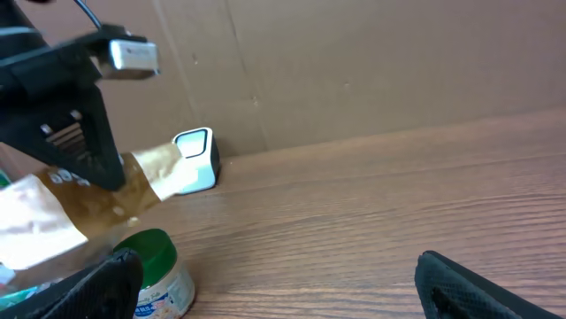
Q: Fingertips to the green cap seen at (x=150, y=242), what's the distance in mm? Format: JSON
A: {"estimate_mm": 243}
